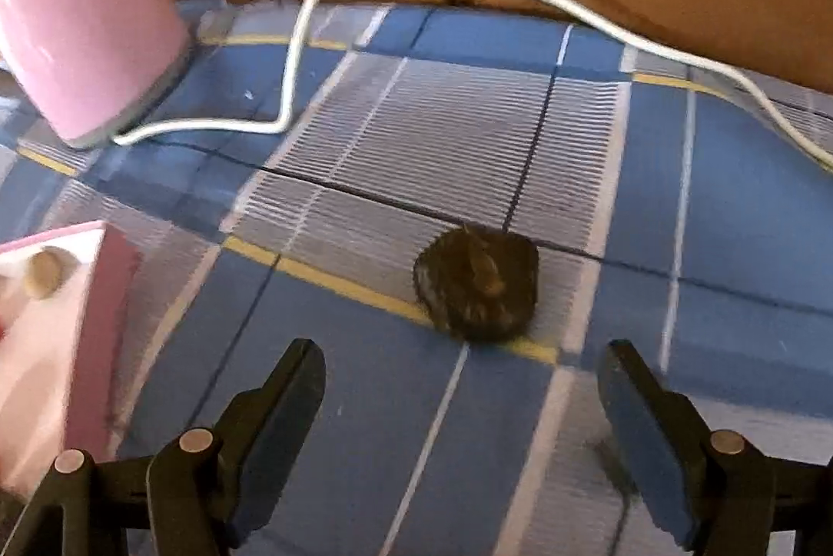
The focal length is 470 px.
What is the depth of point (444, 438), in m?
0.161
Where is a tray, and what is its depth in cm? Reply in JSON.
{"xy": [114, 319], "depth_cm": 18.5}
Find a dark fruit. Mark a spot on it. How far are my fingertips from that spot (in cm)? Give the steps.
Where the fingertips would meet: at (463, 347), depth ≈ 12.9 cm
Dark fruit: at (476, 290), depth ≈ 17.0 cm
Ahead = object depth - fingertip depth = 17.0 - 12.9 = 4.1 cm
Right of the fingertips ≈ 0.5 cm
Down from the fingertips ≈ -1.0 cm
Total distance = √(ahead² + right² + down²) = √(4.1² + 0.5² + (-1.0)²) = 4.2 cm
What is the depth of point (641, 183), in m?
0.217
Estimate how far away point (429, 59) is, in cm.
28.3
